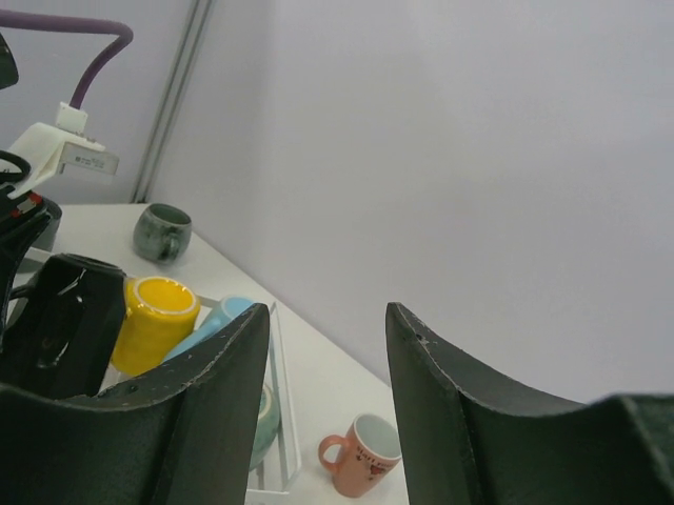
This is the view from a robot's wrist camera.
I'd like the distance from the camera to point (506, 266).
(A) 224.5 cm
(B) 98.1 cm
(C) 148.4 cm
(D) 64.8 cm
(D)
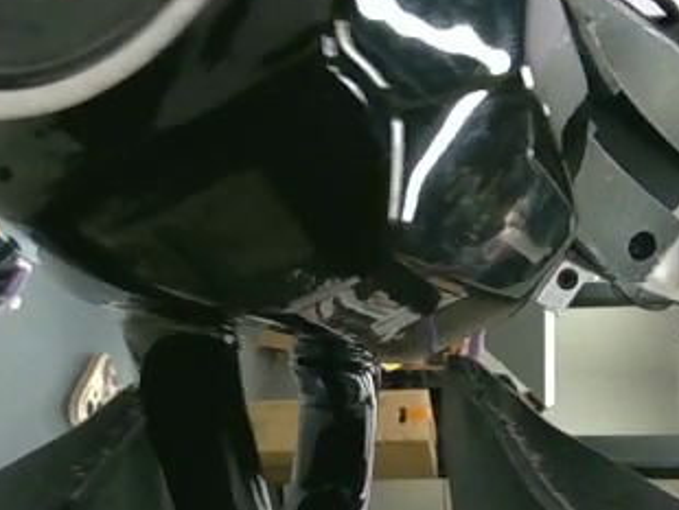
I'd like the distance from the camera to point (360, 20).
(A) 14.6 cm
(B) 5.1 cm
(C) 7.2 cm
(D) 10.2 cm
(C)
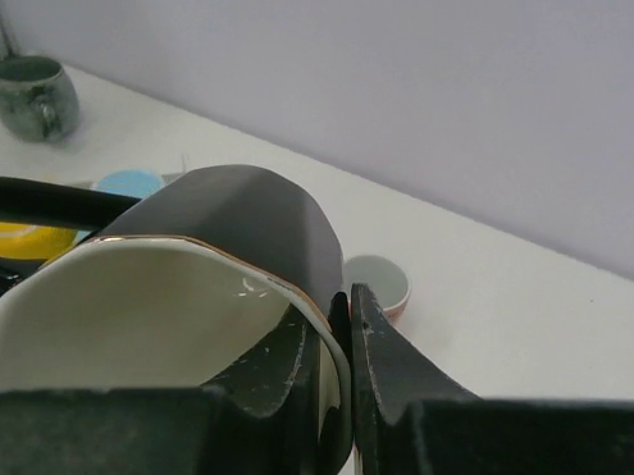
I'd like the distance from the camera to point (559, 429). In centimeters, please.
3.2 cm
